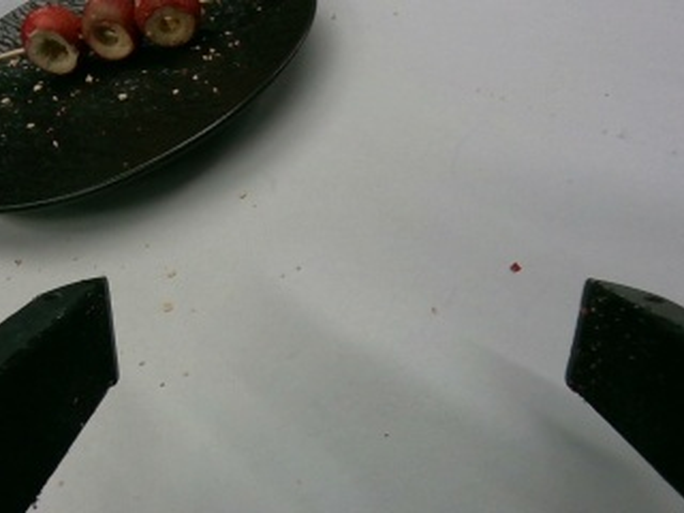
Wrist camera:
[request] Roughly how far is pixel (638, 253) from pixel (107, 28) in the actual scene?
A. 7 cm B. 24 cm C. 13 cm D. 44 cm
[reply] B.
[request] Compute the depth of pixel (107, 28) in camera coordinates.
A. 32 cm B. 22 cm C. 49 cm D. 14 cm
[reply] B.
[request] Check whether pixel (625, 443) lies at a greater depth than pixel (638, 253).
A. No B. Yes
[reply] A.
[request] Pixel (655, 304) — depth?
A. 15 cm B. 8 cm
[reply] B.
[request] Going by depth from the camera, is pixel (82, 67) the nearer one relative to pixel (541, 381)?
A. Yes B. No
[reply] B.
[request] What's the camera depth reading for pixel (319, 268)?
A. 4 cm B. 15 cm C. 8 cm D. 2 cm
[reply] B.
[request] Let me check the distance from pixel (319, 268) to pixel (541, 381).
A. 3 cm B. 7 cm
[reply] B.
